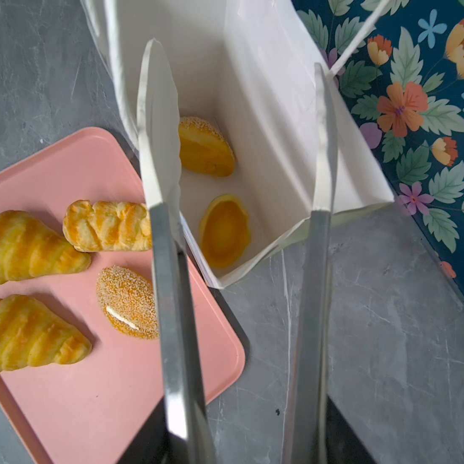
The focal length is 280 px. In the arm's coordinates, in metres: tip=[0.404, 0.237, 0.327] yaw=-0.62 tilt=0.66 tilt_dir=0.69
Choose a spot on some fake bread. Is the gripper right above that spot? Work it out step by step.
Fake bread: at (16, 245)
Going straight down, the gripper lands at: (197, 322)
Gap right in the image ≈ -0.209 m
Gap up in the image ≈ 0.089 m
Image right, in the arm's axes = (cos(yaw), sin(yaw)) = (cos(-0.62), sin(-0.62)) = (0.814, -0.581)
Image up, in the arm's axes = (-sin(yaw), cos(yaw)) = (0.581, 0.814)
Move = gap right * image right + gap up * image up = -0.209 * (0.814, -0.581) + 0.089 * (0.581, 0.814) = (-0.118, 0.194) m
Goal = tip + move = (0.404, 0.237) + (-0.118, 0.194) = (0.286, 0.431) m
Distance to move = sqrt((-0.118)^2 + 0.194^2) = 0.227 m
Lined up (within 0.02 m)? 0.227 >= 0.02, so no
